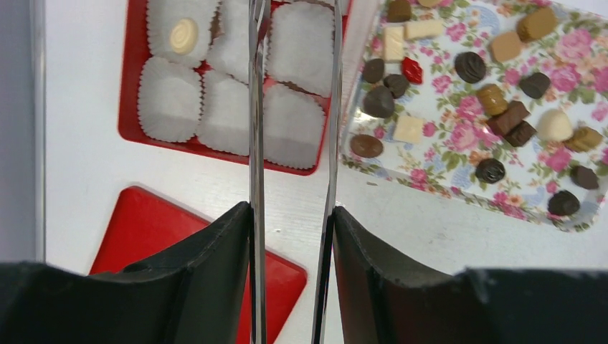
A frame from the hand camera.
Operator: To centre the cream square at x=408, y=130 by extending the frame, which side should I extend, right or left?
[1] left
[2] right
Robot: [2] right
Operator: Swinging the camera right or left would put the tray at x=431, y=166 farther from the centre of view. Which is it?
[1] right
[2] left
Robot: [2] left
